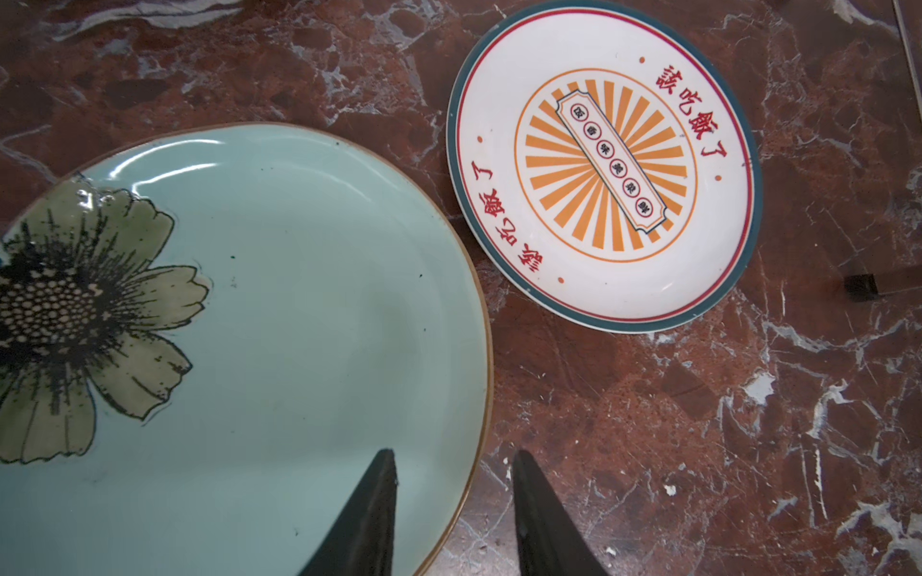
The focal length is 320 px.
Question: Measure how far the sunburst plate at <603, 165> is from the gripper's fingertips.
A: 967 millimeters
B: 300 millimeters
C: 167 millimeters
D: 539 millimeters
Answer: C

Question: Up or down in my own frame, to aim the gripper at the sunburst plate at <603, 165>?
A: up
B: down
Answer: A

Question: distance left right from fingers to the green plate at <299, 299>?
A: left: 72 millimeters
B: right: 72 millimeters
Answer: A

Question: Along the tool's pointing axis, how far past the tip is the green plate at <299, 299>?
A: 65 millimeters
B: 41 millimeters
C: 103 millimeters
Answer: A

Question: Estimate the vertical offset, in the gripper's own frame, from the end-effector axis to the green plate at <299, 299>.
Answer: up: 17 millimeters

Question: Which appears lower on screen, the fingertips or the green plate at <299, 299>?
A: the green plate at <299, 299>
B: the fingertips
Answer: B

